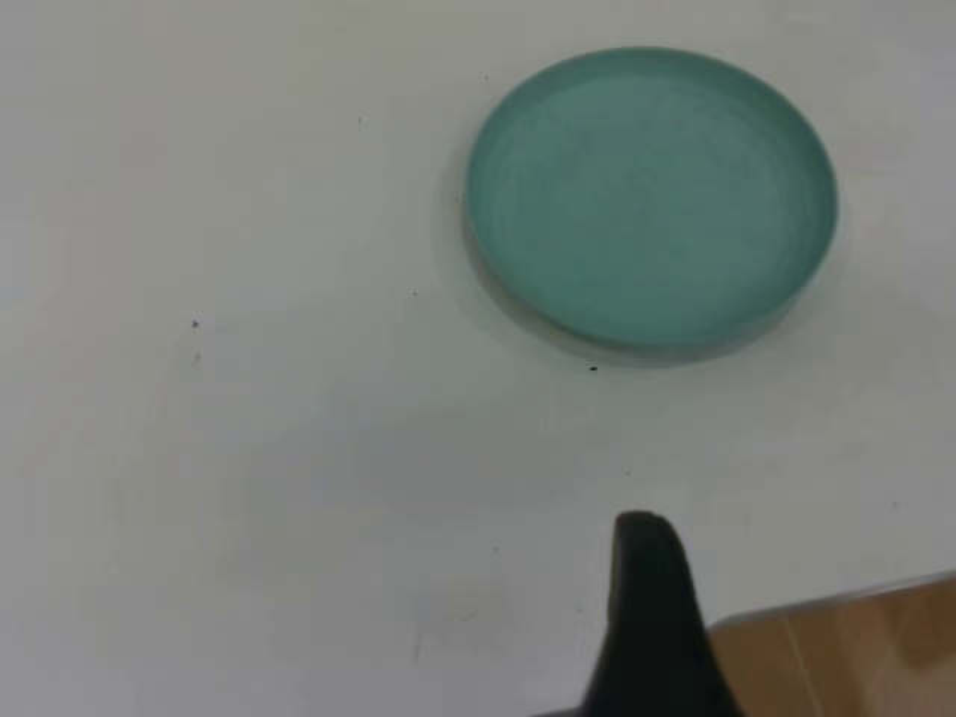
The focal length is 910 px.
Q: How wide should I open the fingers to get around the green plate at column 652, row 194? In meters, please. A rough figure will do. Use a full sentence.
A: The width across the green plate at column 652, row 194 works out to 0.20 m.
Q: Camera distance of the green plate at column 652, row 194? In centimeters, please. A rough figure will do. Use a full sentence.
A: The green plate at column 652, row 194 is at a depth of 52 cm.
